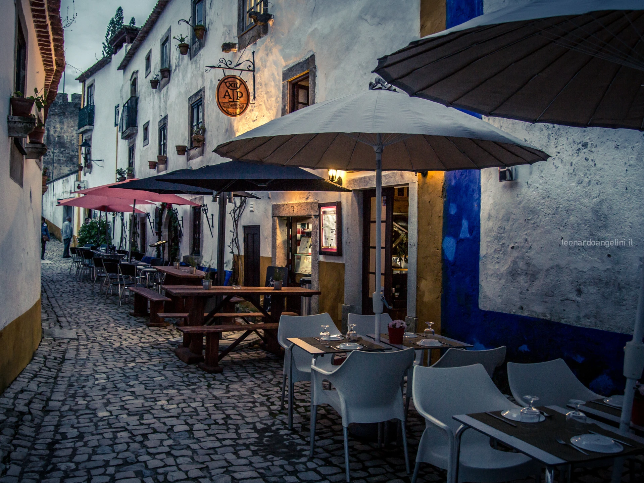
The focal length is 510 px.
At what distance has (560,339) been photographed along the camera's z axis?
194 inches

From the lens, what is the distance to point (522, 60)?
2863 millimetres

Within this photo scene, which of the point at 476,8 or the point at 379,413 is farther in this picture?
the point at 476,8

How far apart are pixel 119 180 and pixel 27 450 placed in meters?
18.6

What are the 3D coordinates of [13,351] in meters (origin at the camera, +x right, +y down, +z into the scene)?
(-3.12, 1.11, 5.01)

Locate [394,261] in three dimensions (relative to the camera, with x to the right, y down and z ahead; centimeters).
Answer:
(109, 30, 776)

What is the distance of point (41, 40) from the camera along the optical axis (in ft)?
23.7

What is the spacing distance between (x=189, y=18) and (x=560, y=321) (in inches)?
530

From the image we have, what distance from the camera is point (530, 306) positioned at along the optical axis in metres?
5.24

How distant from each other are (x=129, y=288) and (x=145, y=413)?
19.6ft

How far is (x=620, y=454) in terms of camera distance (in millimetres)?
2169

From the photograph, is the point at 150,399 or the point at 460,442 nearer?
the point at 460,442

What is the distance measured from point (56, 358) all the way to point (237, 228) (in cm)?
596

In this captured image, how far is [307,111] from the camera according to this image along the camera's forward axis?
3908mm

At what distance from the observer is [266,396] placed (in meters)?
5.21

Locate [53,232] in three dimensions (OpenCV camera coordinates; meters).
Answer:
(-17.63, -0.59, 32.74)

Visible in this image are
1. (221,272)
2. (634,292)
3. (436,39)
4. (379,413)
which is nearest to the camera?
(436,39)

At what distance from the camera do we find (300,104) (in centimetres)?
968

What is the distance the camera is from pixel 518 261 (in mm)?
5365

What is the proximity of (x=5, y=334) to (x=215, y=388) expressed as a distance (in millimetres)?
2108

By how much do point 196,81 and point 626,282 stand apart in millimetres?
12215

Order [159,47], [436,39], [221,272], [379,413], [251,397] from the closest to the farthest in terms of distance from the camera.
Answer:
1. [436,39]
2. [379,413]
3. [251,397]
4. [221,272]
5. [159,47]
